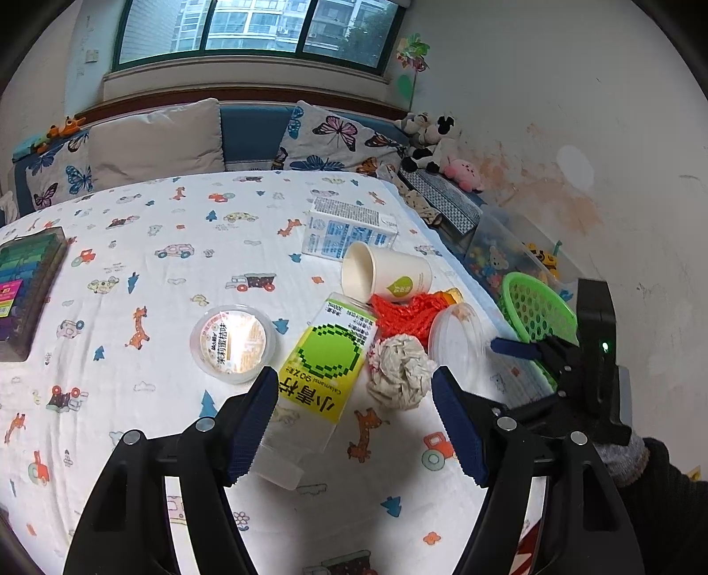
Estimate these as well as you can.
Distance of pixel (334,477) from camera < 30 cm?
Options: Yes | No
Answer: Yes
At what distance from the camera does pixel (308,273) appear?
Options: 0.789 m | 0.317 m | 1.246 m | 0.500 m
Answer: 0.317 m
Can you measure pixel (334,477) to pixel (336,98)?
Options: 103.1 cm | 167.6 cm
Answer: 167.6 cm
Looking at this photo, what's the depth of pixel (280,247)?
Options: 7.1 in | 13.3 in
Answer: 13.3 in
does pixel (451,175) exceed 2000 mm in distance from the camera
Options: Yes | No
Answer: No
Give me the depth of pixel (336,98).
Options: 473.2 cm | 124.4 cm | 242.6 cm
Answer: 124.4 cm
